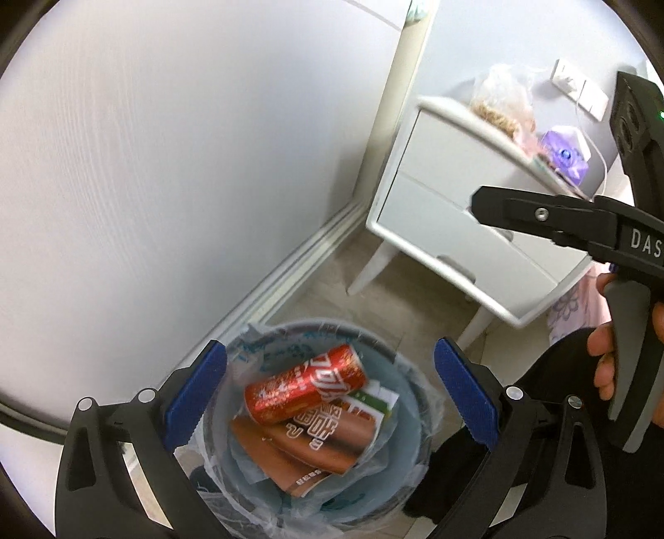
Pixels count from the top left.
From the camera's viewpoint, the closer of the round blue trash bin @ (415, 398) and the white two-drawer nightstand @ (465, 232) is the round blue trash bin.
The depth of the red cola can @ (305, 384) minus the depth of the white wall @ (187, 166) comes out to 38 millimeters.
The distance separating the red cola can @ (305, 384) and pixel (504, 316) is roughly 407 millimeters.
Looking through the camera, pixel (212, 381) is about 88 millimeters away.
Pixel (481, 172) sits 308 millimeters from the camera.
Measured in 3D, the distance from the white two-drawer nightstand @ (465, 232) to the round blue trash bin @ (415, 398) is 280 millimeters.
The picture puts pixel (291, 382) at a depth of 262 millimeters.
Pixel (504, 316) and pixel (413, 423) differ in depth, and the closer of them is pixel (413, 423).
